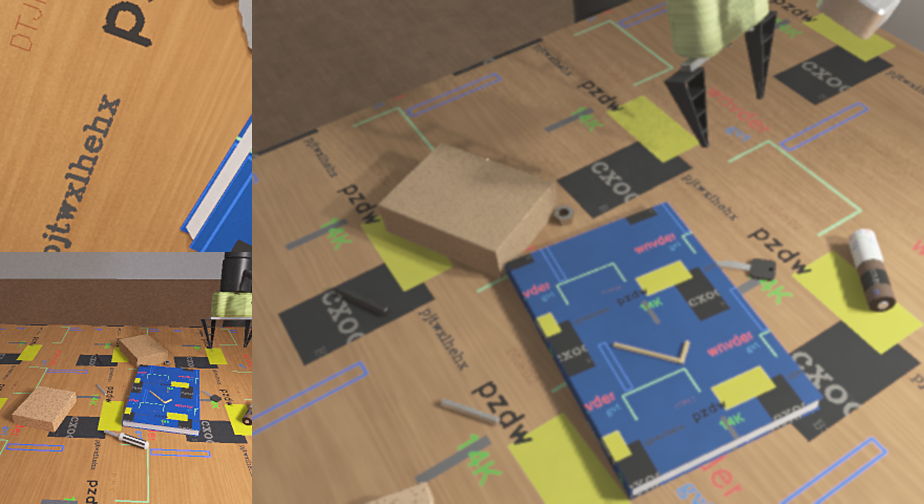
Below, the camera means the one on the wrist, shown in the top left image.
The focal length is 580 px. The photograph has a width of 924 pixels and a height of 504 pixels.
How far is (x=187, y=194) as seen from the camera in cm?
22.5

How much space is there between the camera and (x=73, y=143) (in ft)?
0.694

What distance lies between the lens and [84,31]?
0.200 m

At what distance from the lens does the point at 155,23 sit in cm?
20.3
